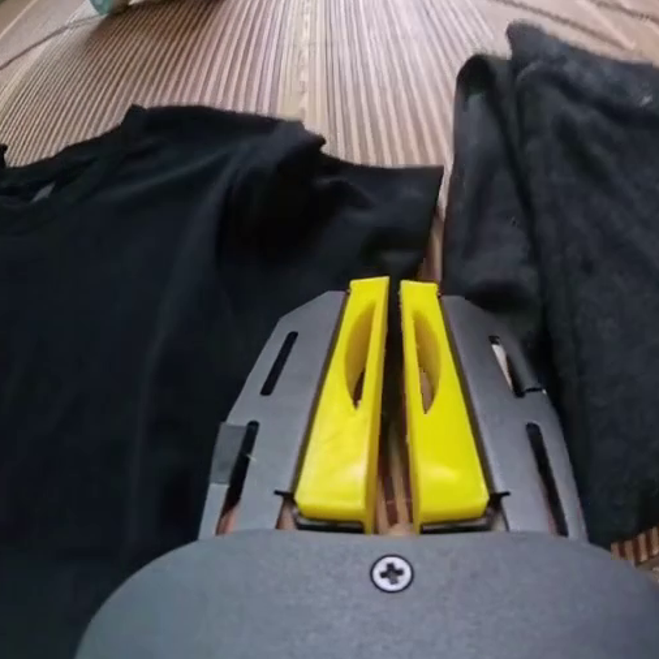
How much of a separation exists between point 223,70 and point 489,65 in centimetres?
30.7

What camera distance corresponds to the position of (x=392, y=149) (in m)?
0.303

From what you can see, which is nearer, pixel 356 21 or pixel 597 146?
pixel 597 146

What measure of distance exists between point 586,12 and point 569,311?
66.4 cm

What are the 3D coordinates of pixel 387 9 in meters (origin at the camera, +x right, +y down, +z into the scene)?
(0.058, -0.444, 0.384)

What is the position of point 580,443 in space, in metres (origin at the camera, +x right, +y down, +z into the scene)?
(0.137, 0.069, 0.168)

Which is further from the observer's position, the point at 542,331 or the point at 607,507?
the point at 542,331

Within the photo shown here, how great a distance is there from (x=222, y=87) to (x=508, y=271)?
1.212 feet

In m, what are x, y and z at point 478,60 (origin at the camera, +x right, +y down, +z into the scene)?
(0.133, -0.260, 0.270)

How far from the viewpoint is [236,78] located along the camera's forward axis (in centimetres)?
35.9

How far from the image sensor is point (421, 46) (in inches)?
13.67

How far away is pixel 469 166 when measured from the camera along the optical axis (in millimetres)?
261

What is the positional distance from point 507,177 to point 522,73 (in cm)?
10.4

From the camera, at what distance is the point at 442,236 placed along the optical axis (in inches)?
10.35

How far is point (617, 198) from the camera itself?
0.691 ft

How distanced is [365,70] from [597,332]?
35.6 centimetres

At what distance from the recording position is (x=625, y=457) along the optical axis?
15.4 centimetres

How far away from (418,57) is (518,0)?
0.308 m

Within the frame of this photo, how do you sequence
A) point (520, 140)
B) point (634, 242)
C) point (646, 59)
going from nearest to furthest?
point (634, 242) < point (520, 140) < point (646, 59)

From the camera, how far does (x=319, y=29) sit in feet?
1.249

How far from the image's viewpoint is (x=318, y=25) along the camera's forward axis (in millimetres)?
385

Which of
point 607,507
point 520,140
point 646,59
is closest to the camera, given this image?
point 607,507

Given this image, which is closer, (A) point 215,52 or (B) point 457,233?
(B) point 457,233
